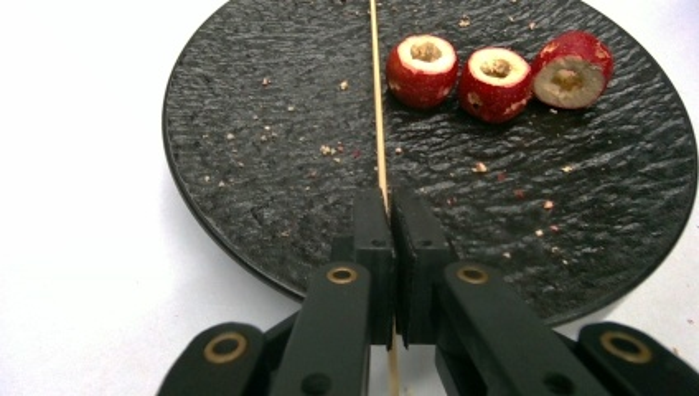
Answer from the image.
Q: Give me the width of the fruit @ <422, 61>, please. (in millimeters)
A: approximately 29 mm
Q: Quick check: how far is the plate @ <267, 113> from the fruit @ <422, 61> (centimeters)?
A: approximately 6.7 cm
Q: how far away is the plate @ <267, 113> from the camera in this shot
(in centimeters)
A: approximately 14.9 cm
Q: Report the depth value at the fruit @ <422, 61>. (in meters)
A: approximately 0.146 m
